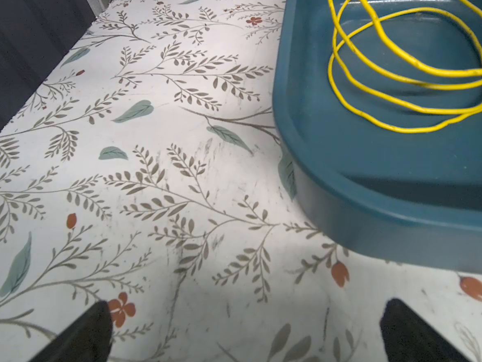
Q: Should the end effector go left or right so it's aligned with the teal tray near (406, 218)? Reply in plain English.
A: For alignment with the teal tray near (406, 218), the direction of travel is right.
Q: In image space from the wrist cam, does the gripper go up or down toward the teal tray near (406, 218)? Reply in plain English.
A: For the fingers to point right at the teal tray near (406, 218), the wrist-cam view says move up.
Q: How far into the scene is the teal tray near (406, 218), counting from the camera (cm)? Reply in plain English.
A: Relative to the camera, the teal tray near (406, 218) sits at a depth of 7.6 cm.
